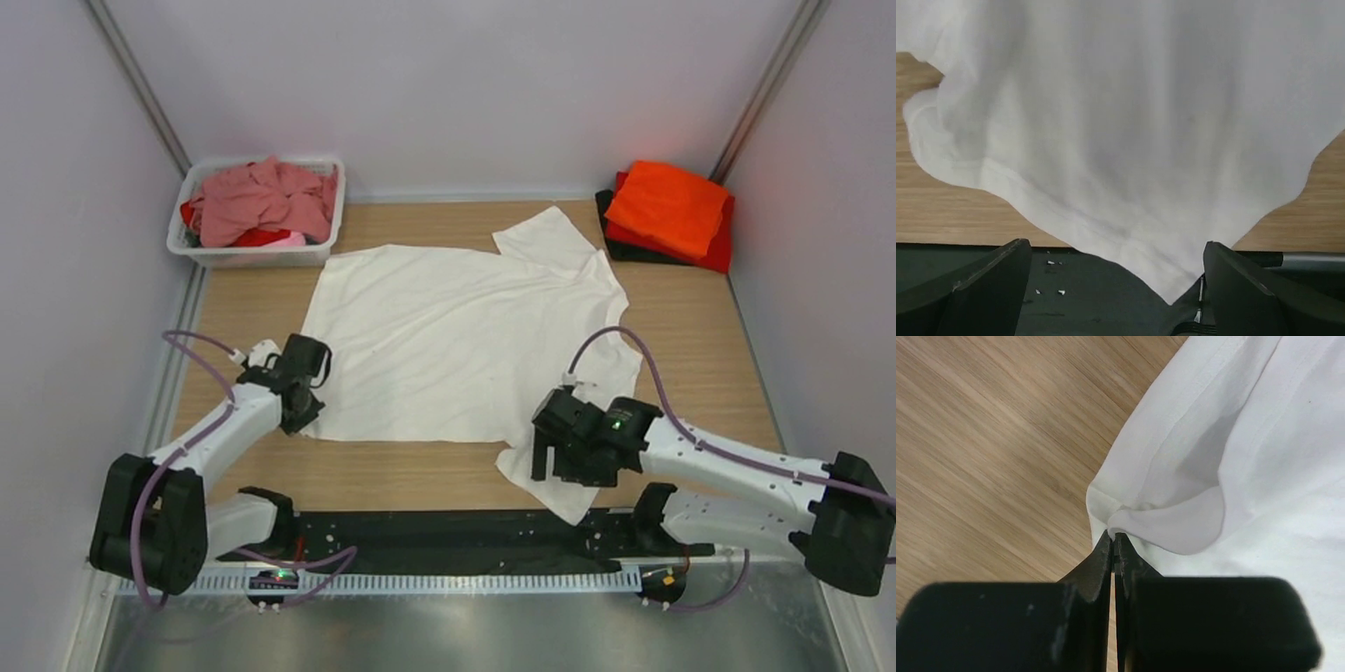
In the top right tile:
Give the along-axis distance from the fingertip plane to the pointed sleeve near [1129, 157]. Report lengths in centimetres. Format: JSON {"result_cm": 4.1}
